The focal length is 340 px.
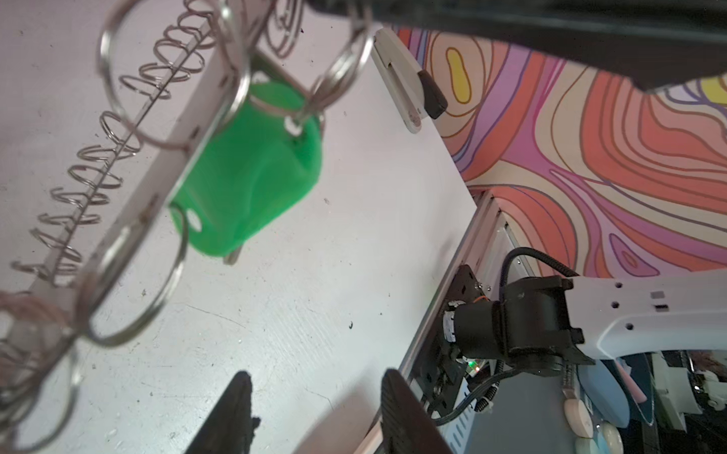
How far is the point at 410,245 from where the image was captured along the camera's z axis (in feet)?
1.498

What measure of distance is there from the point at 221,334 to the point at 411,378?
0.227 meters

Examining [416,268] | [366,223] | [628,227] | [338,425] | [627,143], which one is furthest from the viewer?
[628,227]

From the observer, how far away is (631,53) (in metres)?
0.063

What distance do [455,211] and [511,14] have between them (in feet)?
1.745

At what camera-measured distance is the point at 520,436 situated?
537mm

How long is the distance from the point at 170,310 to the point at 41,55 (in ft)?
0.615

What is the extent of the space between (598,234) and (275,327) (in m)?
0.593

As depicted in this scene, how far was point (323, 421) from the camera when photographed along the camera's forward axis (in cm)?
30.2

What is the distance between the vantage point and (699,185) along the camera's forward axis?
21.55 inches

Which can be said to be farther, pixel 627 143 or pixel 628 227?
pixel 628 227

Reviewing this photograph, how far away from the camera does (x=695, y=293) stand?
31.2cm

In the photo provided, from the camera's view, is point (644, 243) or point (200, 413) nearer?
point (200, 413)

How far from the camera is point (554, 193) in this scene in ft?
2.110

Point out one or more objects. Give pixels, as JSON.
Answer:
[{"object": "green-tagged key", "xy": [249, 174]}]

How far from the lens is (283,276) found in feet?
0.996

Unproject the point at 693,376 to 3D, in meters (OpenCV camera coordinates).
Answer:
(0.891, 0.377, 1.106)

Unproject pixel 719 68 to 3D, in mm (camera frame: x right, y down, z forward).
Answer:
(63, -27, 69)
